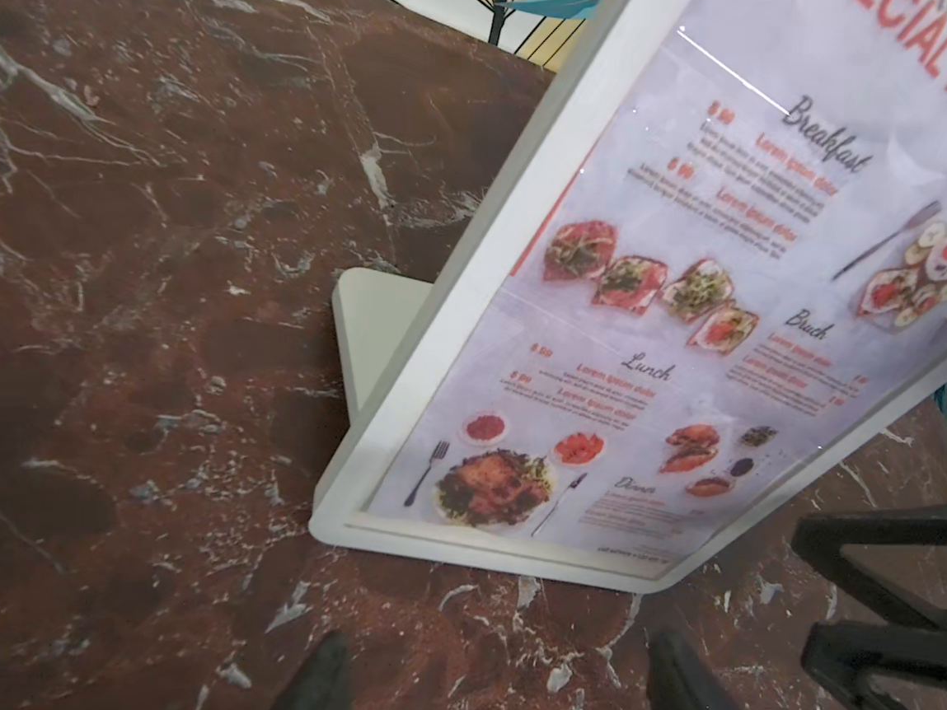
In the pointing direction, the distance still to close between the jaws and the Restaurant menu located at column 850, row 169 is 7 centimeters.
To aim the arm at the Restaurant menu, jog it 8 centimeters right and 6 centimeters up.
